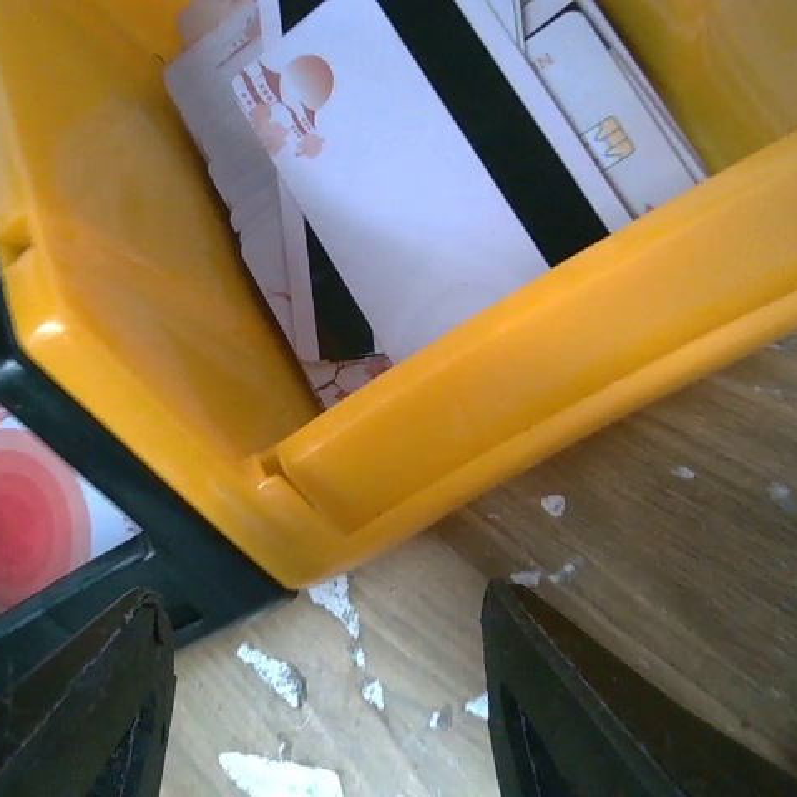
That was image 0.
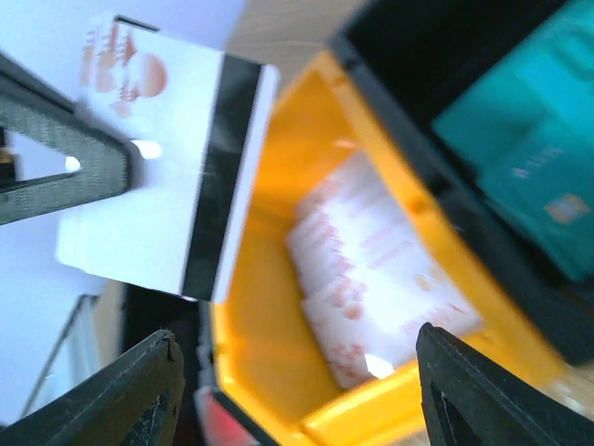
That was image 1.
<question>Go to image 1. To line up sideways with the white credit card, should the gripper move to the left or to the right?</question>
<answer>left</answer>
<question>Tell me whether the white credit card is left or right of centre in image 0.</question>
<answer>right</answer>
